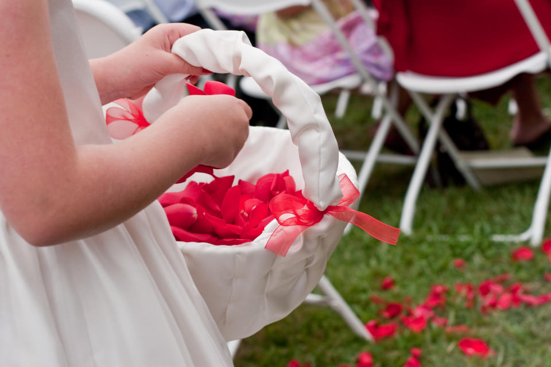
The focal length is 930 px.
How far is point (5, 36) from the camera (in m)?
0.742
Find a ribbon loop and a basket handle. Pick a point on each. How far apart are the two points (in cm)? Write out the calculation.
Ribbon loop: pixel (310, 215), depth ~ 87.7 cm
Basket handle: pixel (276, 88), depth ~ 83.7 cm
Gap across the image ~ 12.1 cm
Depth gap = 87.7 - 83.7 = 4.0 cm
Straight-line distance = sqrt(gap across the image**2 + depth gap**2) = sqrt(12.1**2 + 4.0**2) = 12.7 cm
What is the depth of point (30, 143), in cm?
74.3
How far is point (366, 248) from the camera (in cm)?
199.3
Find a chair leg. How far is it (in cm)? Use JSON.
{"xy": [423, 164], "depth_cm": 212.7}
